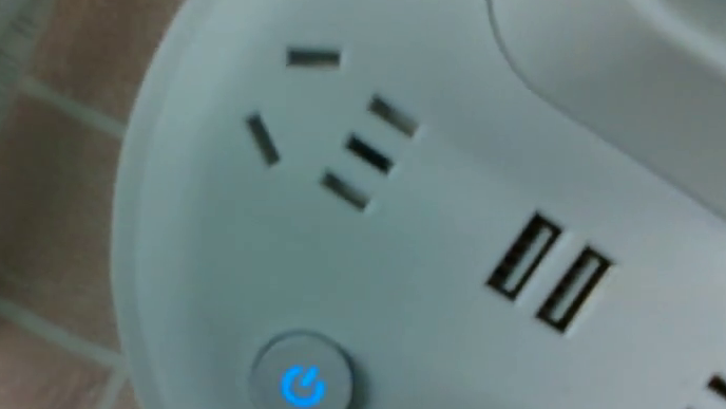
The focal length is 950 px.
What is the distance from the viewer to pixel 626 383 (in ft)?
0.48

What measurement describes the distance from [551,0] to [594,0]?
1.6 centimetres

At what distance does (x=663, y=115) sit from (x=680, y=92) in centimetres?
1.2

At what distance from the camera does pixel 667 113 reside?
10.8cm

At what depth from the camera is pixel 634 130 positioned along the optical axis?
0.12 metres

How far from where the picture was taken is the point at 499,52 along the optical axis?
0.464 ft

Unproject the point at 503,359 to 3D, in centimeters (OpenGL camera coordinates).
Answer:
(2.1, -2.3, -14.6)

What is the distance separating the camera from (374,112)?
14.2 cm

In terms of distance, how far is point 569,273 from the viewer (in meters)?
0.14

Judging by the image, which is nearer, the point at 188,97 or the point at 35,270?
the point at 188,97

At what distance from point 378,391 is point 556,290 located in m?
0.03

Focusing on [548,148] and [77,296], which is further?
[77,296]

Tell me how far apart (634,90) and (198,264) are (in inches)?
2.70

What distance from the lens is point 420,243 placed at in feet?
0.47

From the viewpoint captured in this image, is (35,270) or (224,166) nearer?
(224,166)

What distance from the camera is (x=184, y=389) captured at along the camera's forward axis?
14.6cm

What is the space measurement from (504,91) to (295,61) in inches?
1.19

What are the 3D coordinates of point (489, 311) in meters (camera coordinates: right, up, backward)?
(0.019, -0.016, -0.145)

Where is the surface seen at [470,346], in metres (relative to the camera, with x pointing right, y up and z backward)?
(0.016, -0.021, -0.146)

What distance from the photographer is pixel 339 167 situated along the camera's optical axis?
0.14 m

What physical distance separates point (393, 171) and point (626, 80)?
4.5 centimetres
